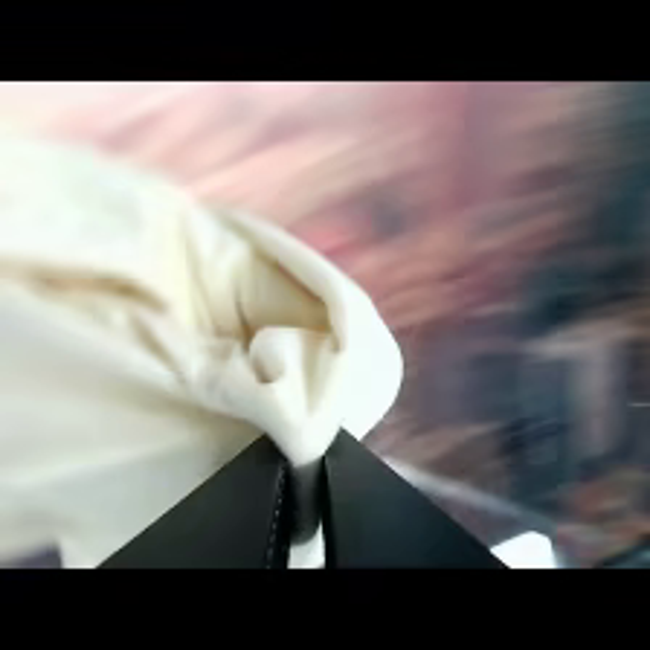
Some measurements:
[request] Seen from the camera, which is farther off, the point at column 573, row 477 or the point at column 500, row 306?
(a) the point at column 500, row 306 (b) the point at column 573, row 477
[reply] (b) the point at column 573, row 477
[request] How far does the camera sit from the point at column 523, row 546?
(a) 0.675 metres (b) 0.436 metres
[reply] (b) 0.436 metres
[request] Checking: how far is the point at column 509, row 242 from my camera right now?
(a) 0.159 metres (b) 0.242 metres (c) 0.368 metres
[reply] (c) 0.368 metres
